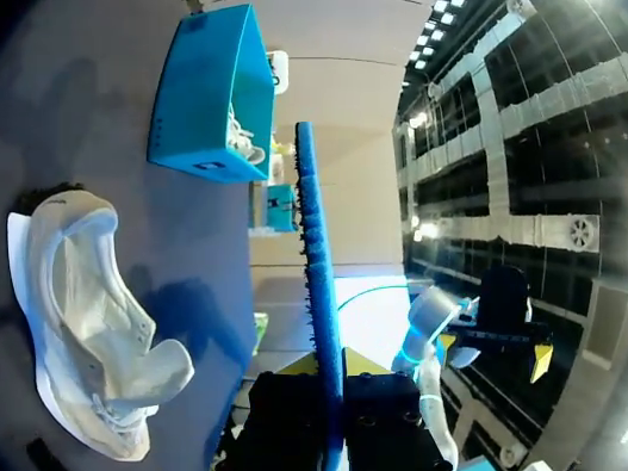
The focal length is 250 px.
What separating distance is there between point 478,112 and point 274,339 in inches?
201.46

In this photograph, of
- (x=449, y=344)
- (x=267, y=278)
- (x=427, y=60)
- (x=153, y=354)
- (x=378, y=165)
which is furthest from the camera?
(x=427, y=60)

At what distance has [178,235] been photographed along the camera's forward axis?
1.427 ft

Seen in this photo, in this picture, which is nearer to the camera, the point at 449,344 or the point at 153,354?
the point at 153,354

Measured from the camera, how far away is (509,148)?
124.17 inches

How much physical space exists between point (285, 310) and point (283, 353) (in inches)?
17.41

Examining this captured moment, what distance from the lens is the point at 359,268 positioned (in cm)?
239.3

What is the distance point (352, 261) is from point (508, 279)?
2.18 metres

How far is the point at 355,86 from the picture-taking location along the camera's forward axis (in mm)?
2196

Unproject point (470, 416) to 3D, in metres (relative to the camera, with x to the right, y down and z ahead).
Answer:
(3.227, 3.811, 3.516)

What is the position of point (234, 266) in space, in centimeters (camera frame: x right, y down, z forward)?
(-26.3, 9.8, 79.4)

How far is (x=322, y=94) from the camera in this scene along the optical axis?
2288 millimetres

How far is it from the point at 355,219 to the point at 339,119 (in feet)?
3.72

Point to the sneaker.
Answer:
(89, 318)

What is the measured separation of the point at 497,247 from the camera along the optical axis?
12.019 ft

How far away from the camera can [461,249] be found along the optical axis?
15.254 ft

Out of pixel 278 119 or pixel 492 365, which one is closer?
pixel 278 119

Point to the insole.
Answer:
(317,259)

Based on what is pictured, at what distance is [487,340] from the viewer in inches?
9.04
